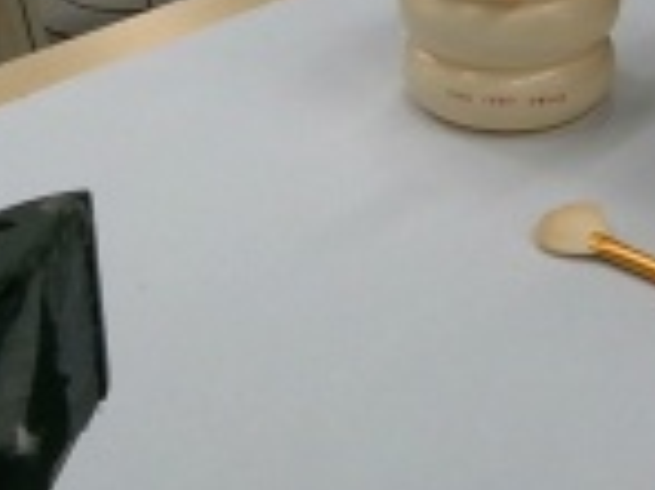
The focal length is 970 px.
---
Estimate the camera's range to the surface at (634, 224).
about 378 mm
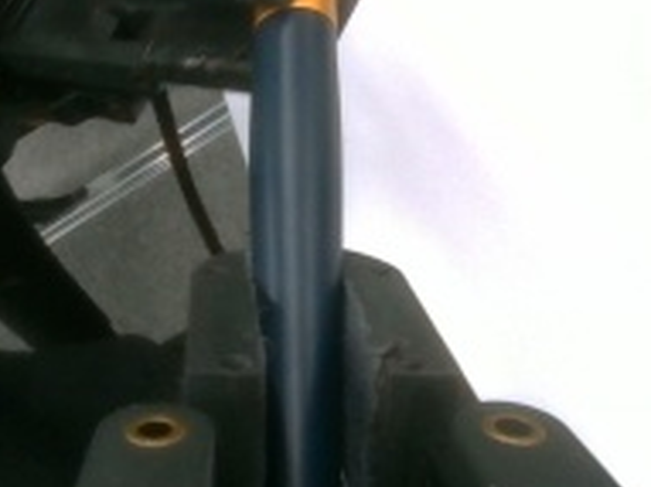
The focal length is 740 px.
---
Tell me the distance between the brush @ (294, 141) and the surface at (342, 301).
about 22 mm
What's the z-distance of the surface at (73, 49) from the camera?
about 161 mm
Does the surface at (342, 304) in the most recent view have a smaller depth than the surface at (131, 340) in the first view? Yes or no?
yes
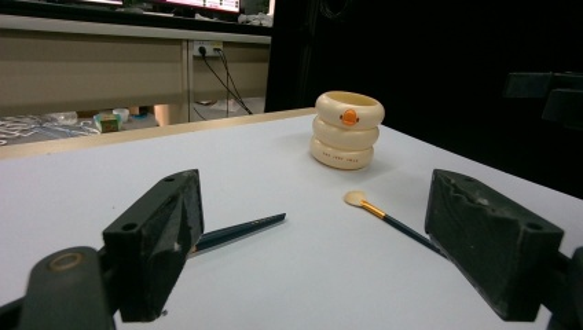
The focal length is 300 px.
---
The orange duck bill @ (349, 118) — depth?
about 402 mm
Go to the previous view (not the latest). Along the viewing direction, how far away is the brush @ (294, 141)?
about 96 mm
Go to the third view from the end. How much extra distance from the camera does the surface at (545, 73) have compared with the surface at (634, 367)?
about 105 mm
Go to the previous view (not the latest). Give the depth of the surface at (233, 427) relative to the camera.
about 77 mm
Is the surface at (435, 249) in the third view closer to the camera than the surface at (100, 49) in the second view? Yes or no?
no
